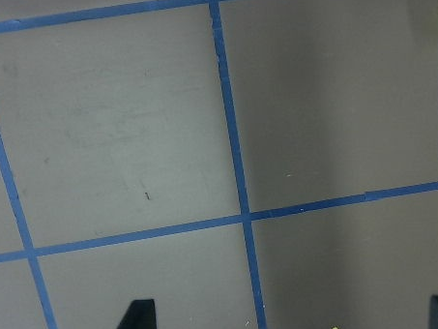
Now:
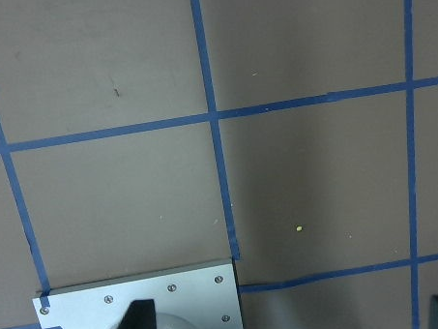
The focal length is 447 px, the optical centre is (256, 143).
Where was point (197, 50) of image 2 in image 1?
[230, 153]
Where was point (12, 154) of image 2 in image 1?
[39, 258]
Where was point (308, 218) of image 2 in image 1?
[345, 318]
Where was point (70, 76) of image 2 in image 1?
[99, 181]
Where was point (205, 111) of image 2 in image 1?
[237, 213]
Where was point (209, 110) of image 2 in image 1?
[242, 212]
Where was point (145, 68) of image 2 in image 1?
[176, 171]
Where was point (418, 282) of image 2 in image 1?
out of view
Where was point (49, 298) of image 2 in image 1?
out of view
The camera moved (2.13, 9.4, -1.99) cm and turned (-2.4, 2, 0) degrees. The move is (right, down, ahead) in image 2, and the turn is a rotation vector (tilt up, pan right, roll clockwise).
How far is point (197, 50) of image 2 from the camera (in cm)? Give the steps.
Same point in image 1: (230, 153)
Lens distortion: small
Corrected for the turn = (230, 153) rotated by (2.4, -2, 0) degrees = (214, 134)
Parallax in y = 134 - 50 = 84 px
Pixels from centre = 134 - 143 = -9 px
Depth = (focal length * move down - pixels from centre * move ahead) / parallax = (447 * 9.4 - (-9) * (-1.99)) / 84 = (4201.8 - 17.91) / 84 = 4183.89 / 84 = 49.8 cm
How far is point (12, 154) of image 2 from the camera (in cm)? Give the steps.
Same point in image 1: (39, 258)
Lens distortion: small
Corrected for the turn = (39, 258) rotated by (2.4, -2, 0) degrees = (22, 240)
Parallax in y = 240 - 154 = 86 px
Pixels from centre = 240 - 143 = 97 px
Depth = (focal length * move down - pixels from centre * move ahead) / parallax = (447 * 9.4 - 97 * (-1.99)) / 86 = (4201.8 - (-193.03)) / 86 = 4394.83 / 86 = 51.1 cm
